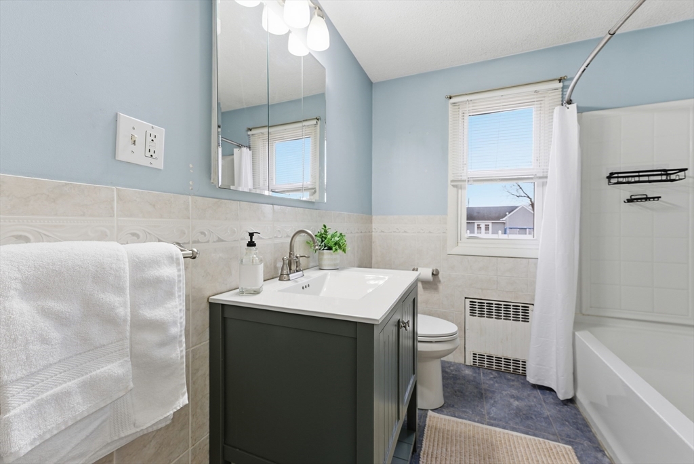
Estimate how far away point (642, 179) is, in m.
1.642
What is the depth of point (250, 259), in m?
0.940
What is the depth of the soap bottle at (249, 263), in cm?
97.4
